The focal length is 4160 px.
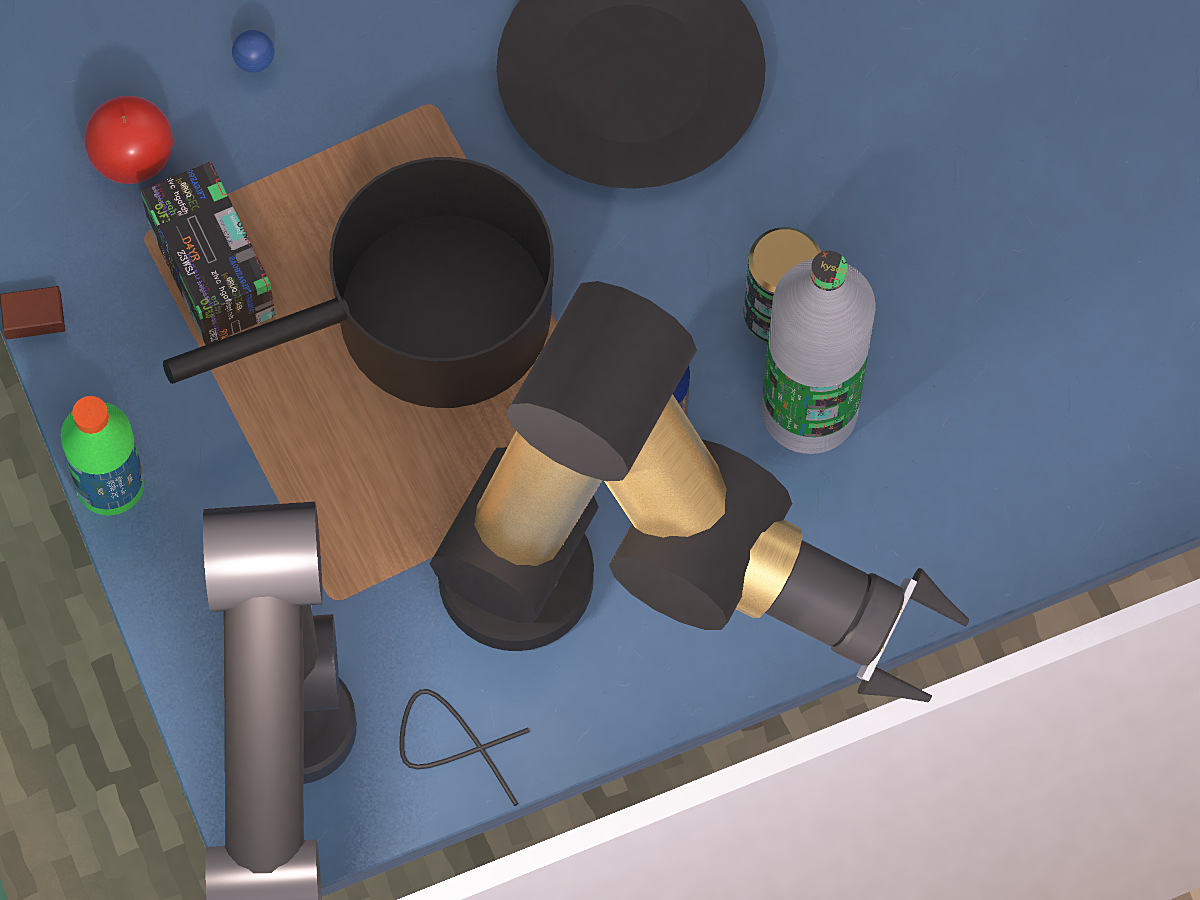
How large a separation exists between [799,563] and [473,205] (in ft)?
2.176

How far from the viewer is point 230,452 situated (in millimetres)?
3751

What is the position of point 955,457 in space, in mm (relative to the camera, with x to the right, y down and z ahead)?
(321, 7, 3753)

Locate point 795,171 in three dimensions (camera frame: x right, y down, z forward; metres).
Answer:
(0.181, -0.258, 3.859)

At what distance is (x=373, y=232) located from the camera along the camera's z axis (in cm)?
380.6

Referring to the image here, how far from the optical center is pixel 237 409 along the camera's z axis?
12.355ft

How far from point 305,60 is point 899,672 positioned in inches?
45.55

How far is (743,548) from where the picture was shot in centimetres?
326.8

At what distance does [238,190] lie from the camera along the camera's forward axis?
12.623 ft

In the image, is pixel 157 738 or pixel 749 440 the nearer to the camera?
pixel 749 440

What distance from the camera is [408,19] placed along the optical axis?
391.6 cm

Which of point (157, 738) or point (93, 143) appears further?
point (157, 738)

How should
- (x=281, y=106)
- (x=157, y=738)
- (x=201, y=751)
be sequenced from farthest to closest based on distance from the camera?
(x=157, y=738), (x=281, y=106), (x=201, y=751)

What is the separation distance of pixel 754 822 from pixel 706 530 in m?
0.418

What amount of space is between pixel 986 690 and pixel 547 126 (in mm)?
724

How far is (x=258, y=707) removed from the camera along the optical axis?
127.97 inches

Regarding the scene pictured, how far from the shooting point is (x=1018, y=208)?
3.846 meters
